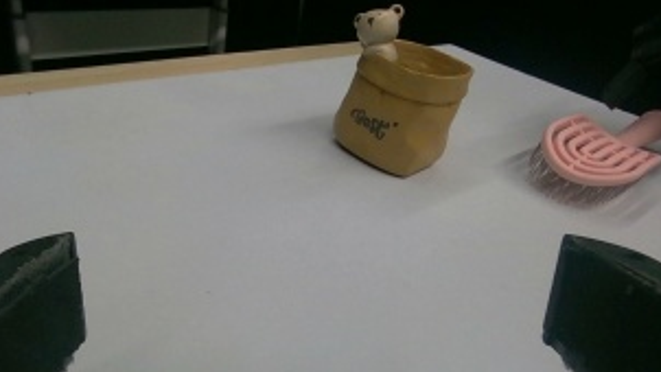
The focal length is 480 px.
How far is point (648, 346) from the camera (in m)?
0.069
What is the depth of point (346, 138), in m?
0.359
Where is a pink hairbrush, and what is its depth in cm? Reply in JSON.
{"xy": [589, 163], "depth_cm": 35.1}
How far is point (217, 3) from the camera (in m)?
1.818
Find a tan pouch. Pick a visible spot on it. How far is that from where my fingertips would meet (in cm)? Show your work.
Where the fingertips would meet: pixel (311, 250), depth: about 11.4 cm
Tan pouch: pixel (406, 95), depth: about 31.4 cm
Forward = object depth - fingertip depth = 31.4 - 11.4 = 20.0 cm
Right of the fingertips: about 8.0 cm
Down from the fingertips: about -9.0 cm
Total distance = sqrt(forward^2 + right^2 + down^2) = sqrt(20.0^2 + 8.0^2 + (-9.0)^2) = 23.3 cm
